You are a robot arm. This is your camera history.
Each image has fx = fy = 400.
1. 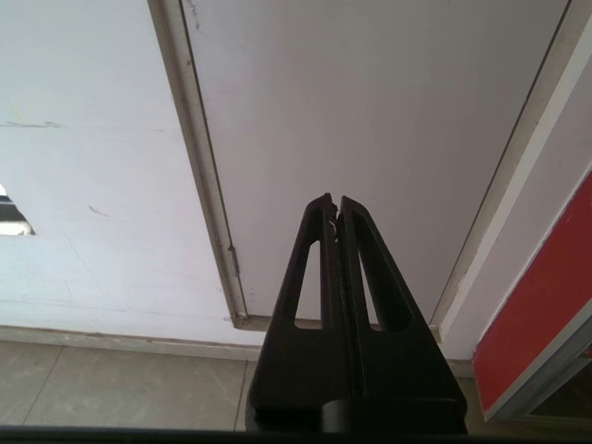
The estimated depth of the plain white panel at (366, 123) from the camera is 65 centimetres.
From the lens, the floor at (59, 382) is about 119 centimetres away.
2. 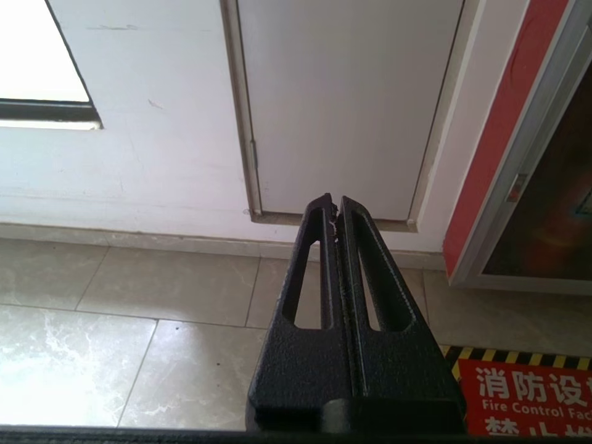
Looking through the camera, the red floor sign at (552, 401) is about 112 centimetres away.
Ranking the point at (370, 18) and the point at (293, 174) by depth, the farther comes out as the point at (293, 174).
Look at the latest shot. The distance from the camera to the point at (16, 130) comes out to 122 centimetres.
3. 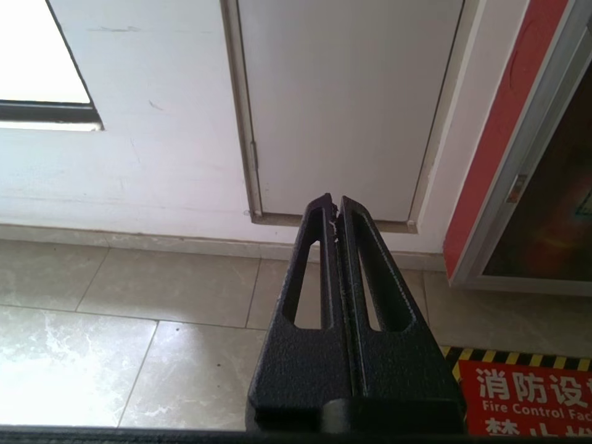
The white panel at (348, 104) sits 107 centimetres from the camera.
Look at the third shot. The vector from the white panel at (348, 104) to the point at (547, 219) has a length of 59 centimetres.
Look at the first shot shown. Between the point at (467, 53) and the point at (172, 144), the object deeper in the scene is the point at (172, 144).
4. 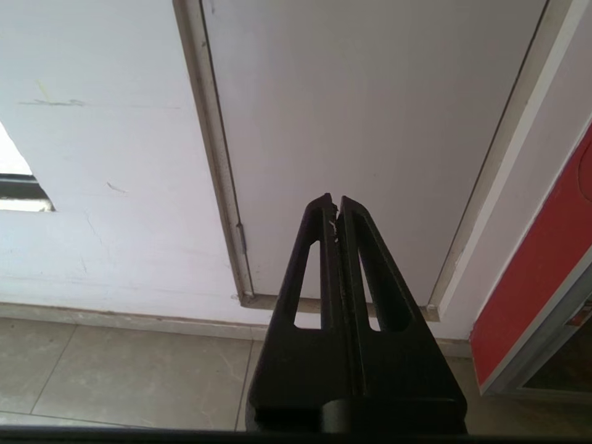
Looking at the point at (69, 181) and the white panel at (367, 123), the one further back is the point at (69, 181).
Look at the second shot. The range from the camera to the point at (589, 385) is 114 centimetres.
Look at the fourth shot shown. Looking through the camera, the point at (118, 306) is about 124 centimetres away.
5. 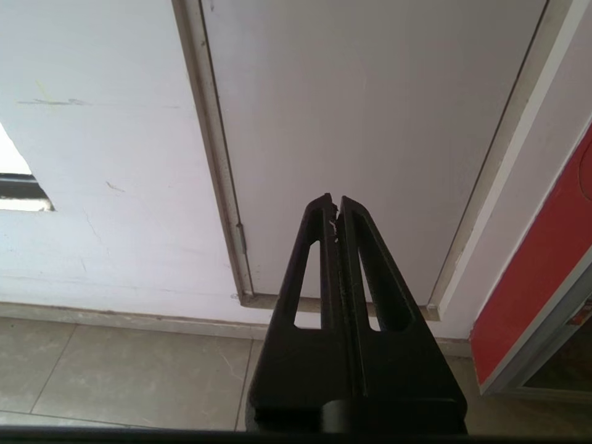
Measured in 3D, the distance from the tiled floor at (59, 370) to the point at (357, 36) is 126 centimetres.
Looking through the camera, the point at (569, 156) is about 68 centimetres away.
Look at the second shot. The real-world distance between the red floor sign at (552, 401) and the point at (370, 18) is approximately 114 centimetres.
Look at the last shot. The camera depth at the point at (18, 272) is 117 centimetres.
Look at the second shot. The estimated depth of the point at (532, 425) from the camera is 107 centimetres.
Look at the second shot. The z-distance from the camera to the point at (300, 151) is 119 centimetres.
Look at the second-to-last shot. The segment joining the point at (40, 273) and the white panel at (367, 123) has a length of 102 centimetres.
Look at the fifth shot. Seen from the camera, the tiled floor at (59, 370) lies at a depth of 122 centimetres.
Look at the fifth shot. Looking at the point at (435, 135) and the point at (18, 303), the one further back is the point at (18, 303).
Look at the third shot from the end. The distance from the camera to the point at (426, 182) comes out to 121 centimetres.
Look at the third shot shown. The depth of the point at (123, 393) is 117 centimetres.
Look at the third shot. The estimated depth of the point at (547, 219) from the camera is 99 centimetres.
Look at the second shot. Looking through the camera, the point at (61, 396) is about 117 centimetres away.
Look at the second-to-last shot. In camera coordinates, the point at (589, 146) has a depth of 63 centimetres.
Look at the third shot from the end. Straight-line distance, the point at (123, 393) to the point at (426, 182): 110 centimetres.
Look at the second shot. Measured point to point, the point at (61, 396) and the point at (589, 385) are 154 centimetres apart.
